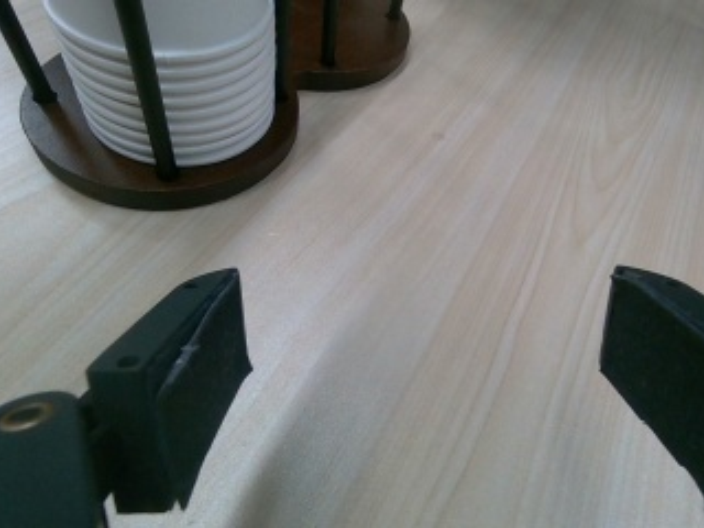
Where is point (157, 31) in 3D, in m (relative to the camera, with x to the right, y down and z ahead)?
(-0.056, -0.068, 0.142)

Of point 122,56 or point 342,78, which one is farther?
point 342,78

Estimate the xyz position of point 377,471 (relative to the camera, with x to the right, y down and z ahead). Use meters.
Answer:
(0.008, 0.061, 0.139)

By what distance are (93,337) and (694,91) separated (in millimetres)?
356

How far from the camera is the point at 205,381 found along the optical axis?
3.16 inches

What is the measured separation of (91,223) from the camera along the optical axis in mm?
176

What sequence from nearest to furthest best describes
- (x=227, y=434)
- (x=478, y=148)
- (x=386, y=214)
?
1. (x=227, y=434)
2. (x=386, y=214)
3. (x=478, y=148)

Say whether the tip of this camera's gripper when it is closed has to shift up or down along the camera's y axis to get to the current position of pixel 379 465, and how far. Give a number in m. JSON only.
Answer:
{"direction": "down", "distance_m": 0.052}

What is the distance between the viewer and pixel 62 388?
0.467 ft

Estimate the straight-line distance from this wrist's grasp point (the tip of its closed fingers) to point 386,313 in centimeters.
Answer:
5.8

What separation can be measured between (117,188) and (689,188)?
0.264m

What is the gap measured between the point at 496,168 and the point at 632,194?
2.74 inches

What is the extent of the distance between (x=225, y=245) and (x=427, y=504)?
0.111 meters

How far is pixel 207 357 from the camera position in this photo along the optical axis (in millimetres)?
81

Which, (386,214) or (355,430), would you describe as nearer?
(355,430)

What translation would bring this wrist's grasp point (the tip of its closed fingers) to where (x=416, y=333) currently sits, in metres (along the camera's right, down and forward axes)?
(0.007, 0.017, 0.054)

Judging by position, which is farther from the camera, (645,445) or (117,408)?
(645,445)

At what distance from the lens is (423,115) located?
0.238m

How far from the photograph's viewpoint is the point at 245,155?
0.190 meters

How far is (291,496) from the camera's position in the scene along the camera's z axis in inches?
5.22

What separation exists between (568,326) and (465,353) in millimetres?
45

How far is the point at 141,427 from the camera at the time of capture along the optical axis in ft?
0.213

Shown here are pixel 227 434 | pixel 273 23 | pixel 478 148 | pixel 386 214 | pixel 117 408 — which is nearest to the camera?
pixel 117 408

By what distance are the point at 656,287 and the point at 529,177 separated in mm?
150

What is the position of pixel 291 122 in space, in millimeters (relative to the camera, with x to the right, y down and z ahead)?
(-26, -61, 206)

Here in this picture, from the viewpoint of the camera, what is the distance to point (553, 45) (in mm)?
298

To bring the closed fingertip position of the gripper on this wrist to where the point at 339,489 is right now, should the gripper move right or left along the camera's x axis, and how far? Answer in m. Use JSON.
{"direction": "left", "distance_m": 0.019}
